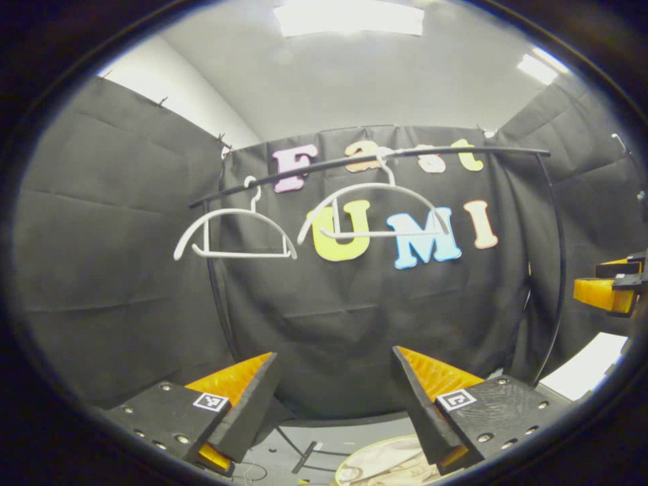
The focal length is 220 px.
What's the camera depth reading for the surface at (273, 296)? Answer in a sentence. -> The scene depth at the surface at (273, 296) is 94.4cm.
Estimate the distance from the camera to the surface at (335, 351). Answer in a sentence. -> From where the picture was taken, the surface at (335, 351) is about 82.5cm away.
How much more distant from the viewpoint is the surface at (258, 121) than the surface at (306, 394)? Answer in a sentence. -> Seen from the camera, the surface at (258, 121) lies further off than the surface at (306, 394) by about 150.4cm.
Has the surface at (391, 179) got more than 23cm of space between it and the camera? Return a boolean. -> true
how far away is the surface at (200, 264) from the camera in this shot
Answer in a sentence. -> The distance from the camera to the surface at (200, 264) is 90.8cm.
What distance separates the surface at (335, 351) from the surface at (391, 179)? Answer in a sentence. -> Taking depth into account, the surface at (335, 351) and the surface at (391, 179) are 80.8cm apart.
